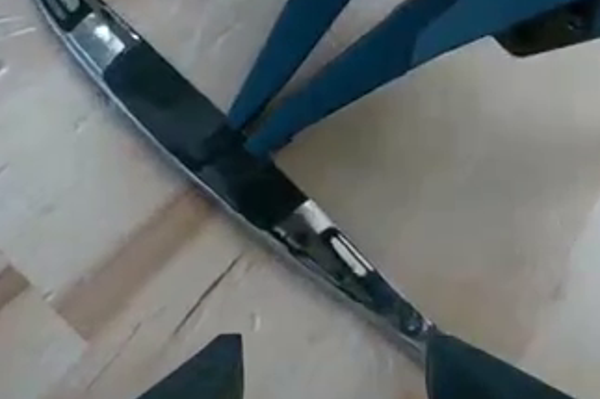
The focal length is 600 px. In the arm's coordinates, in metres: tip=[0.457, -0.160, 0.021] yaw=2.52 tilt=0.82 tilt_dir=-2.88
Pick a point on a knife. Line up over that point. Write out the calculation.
Knife: at (177, 119)
Going straight down, the gripper lands at: (266, 368)
Error right in the image ≈ -0.025 m
Error up in the image ≈ 0.050 m
Image right, in the arm's axes = (cos(yaw), sin(yaw)) = (cos(2.52), sin(2.52)) = (-0.813, 0.582)
Image up, in the arm's axes = (-sin(yaw), cos(yaw)) = (-0.582, -0.813)
Move = error right × image right + error up × image up = -0.025 × (-0.813, 0.582) + 0.050 × (-0.582, -0.813) = (-0.009, -0.055) m
Goal = tip + move = (0.457, -0.160) + (-0.009, -0.055) = (0.448, -0.215) m
Distance to move = √((-0.009)² + (-0.055)²) = 0.056 m
Lined up already (within 0.02 m)? 0.056 ≥ 0.02, so no
